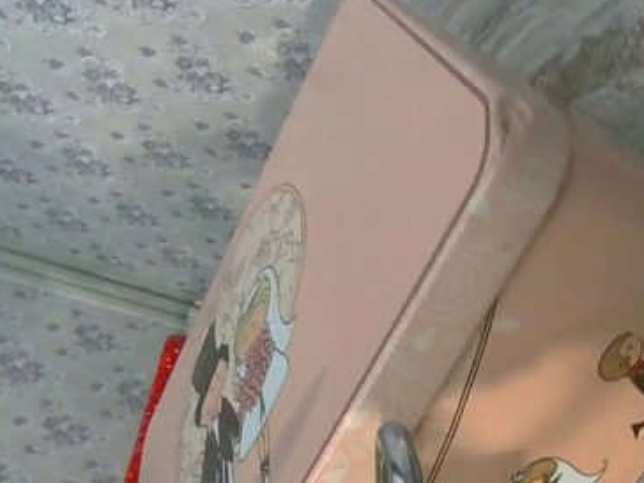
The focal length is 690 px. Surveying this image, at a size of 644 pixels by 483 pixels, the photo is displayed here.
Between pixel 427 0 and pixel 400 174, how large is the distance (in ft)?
1.07

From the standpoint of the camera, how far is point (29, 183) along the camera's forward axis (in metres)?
0.77

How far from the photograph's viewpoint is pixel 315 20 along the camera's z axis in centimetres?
55.5

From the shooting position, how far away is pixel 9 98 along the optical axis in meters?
0.67

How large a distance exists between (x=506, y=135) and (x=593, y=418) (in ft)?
0.24

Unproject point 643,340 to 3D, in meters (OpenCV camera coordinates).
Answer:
(0.071, 0.022, 0.145)

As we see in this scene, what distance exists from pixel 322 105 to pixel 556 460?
0.472 feet

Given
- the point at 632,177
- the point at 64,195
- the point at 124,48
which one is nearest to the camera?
the point at 632,177

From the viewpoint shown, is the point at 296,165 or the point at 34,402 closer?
the point at 296,165

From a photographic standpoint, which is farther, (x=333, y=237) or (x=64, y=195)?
(x=64, y=195)

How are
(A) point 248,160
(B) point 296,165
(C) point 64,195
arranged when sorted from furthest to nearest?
(C) point 64,195 > (A) point 248,160 > (B) point 296,165

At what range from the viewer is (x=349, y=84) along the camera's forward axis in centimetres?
22.2

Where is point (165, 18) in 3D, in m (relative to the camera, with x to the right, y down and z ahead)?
(-0.122, -0.176, 0.573)

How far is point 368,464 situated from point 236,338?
11.2 centimetres

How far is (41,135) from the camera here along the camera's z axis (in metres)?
0.71

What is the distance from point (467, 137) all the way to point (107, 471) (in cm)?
76.6

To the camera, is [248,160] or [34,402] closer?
[248,160]

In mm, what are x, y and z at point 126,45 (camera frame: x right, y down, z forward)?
(-159, -162, 600)

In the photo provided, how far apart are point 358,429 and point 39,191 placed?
28.02 inches

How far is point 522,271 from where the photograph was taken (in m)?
0.13

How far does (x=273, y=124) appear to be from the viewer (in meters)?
0.65

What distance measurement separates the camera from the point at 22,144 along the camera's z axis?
2.362 ft

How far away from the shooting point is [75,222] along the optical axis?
32.17 inches
